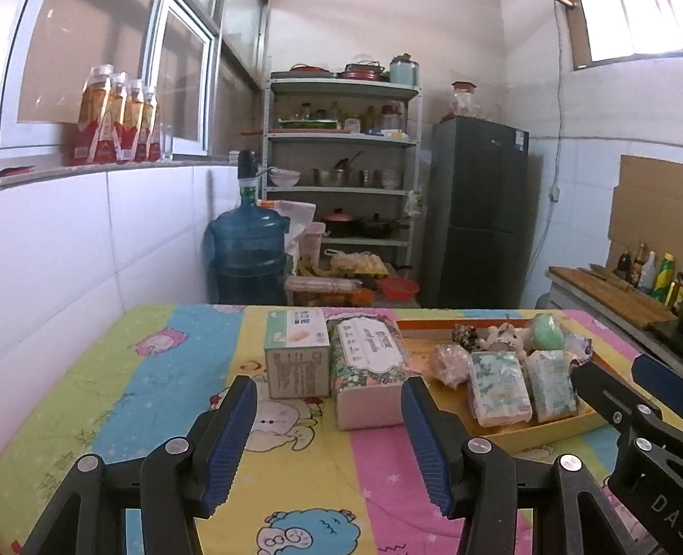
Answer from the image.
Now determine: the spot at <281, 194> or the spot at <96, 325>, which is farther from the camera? The spot at <281, 194>.
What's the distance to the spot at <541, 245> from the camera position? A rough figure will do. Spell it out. One hundred ninety-three centimetres.
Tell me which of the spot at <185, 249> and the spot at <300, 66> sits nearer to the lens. The spot at <185, 249>.
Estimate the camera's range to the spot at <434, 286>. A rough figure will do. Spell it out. Two hundred thirteen centimetres.
